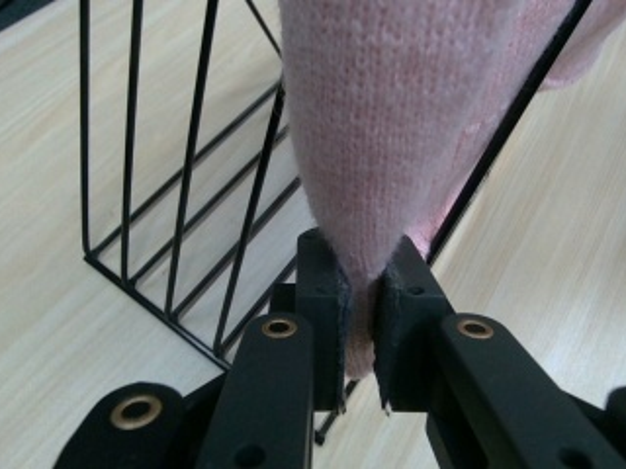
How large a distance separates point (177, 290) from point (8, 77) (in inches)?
9.08

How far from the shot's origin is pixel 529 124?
300 millimetres

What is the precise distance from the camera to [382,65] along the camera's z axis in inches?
2.37

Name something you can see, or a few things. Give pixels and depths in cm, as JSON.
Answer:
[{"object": "cloth", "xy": [388, 127], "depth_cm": 6.7}]

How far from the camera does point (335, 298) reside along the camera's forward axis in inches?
3.11

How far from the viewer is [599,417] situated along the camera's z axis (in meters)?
0.058

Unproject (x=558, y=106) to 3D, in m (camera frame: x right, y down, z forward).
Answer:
(0.179, -0.094, 0.308)

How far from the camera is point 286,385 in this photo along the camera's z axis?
59 millimetres

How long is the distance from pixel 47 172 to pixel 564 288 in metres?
0.322

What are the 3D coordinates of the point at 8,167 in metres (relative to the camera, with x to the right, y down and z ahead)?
(-0.198, -0.044, 0.274)

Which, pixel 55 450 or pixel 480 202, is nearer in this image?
pixel 55 450

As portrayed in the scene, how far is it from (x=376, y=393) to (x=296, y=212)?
0.372 ft

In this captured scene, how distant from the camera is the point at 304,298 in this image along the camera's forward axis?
0.079 metres

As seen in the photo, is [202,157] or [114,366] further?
[202,157]

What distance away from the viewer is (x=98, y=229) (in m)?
0.251

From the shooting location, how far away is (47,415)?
0.657ft

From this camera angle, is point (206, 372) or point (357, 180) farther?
point (206, 372)

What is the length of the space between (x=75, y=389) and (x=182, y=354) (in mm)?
53
